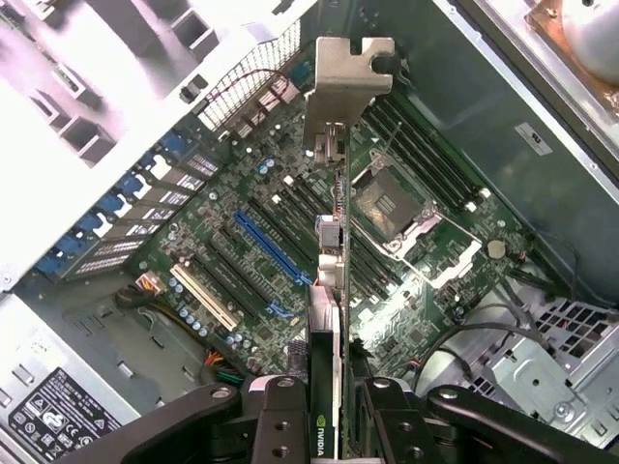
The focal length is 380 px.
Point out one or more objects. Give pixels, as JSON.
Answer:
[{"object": "gpu", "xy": [332, 279]}]

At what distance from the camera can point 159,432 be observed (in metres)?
0.081

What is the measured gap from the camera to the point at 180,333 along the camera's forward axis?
382 mm

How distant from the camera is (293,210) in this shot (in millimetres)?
391

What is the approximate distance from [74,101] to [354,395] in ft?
1.400

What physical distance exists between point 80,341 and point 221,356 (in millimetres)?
141

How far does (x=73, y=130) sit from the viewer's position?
364 millimetres

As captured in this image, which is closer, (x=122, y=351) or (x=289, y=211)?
(x=122, y=351)

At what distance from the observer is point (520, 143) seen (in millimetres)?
301

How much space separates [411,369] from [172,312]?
25.4cm

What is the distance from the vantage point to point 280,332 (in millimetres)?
396

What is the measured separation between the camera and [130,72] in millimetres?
399

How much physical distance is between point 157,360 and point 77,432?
7.7 cm

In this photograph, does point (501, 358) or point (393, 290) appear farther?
point (393, 290)

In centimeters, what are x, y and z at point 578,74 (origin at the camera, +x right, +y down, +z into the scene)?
(30.3, -18.1, 42.2)

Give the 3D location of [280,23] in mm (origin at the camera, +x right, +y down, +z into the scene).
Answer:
(-19, -142, 252)

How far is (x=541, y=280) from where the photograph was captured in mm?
413
